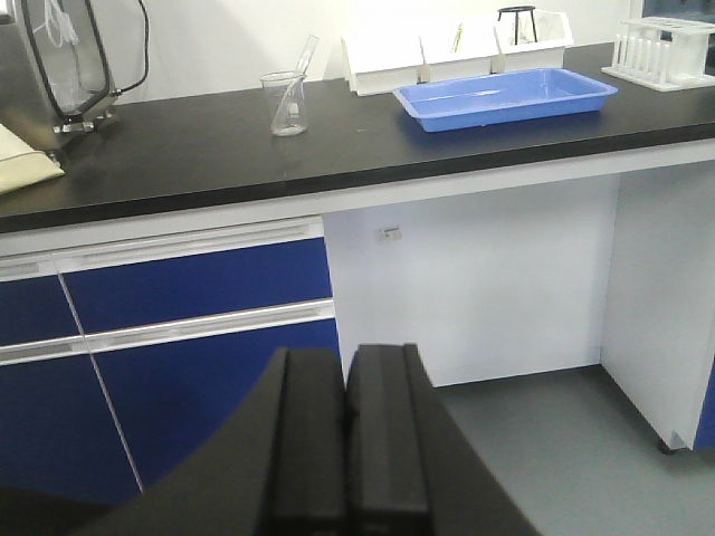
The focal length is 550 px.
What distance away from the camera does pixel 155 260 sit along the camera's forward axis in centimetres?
80.0

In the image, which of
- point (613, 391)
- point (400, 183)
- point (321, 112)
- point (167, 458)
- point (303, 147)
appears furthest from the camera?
point (613, 391)

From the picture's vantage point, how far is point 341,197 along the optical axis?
2.550 feet

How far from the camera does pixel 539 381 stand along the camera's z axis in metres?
1.408

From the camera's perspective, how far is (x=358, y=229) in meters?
1.194

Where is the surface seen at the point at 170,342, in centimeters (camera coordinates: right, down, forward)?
(-28.2, 14.8, 85.9)

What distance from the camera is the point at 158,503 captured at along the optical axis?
6.6 cm

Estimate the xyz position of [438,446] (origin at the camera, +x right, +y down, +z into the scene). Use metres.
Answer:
(0.013, 0.029, 0.082)

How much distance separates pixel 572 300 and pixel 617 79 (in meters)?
0.536

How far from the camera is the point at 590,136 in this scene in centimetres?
77.5

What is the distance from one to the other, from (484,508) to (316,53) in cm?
140.7

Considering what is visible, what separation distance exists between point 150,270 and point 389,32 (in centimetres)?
84.3

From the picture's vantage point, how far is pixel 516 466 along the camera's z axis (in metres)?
1.187

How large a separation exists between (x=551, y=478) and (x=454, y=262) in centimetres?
49.1

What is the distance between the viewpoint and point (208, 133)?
1.025 metres

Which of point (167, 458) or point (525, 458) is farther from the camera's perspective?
point (525, 458)

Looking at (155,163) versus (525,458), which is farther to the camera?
(525,458)

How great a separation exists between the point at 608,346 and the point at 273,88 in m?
1.035

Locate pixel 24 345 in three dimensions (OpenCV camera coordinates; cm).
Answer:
(-49.7, 14.8, 83.6)

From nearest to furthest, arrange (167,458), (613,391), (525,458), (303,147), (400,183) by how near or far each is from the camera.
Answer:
(400,183) < (303,147) < (167,458) < (525,458) < (613,391)

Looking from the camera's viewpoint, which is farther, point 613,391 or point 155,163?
point 613,391

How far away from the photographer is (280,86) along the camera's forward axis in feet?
2.995

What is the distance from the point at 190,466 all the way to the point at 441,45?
126.3 centimetres
